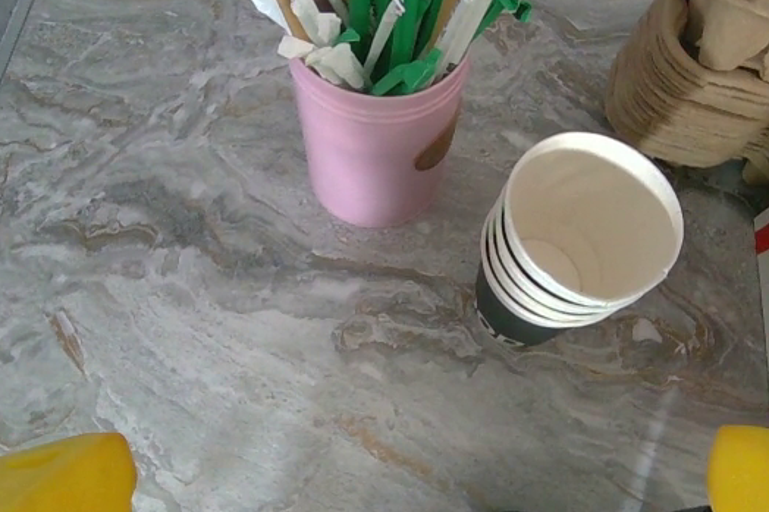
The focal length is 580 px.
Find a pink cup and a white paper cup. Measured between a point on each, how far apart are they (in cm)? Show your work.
Pink cup: pixel (377, 148), depth ≈ 34.0 cm
White paper cup: pixel (593, 214), depth ≈ 33.6 cm
Gap in the image plane ≈ 13.2 cm
Depth gap = 34.0 - 33.6 = 0.4 cm
Distance = √(gap in the image plane² + depth gap²) = √(13.2² + 0.4²) = 13.2 cm
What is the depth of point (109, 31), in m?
0.500
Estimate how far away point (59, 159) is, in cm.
44.8
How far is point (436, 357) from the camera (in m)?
0.403
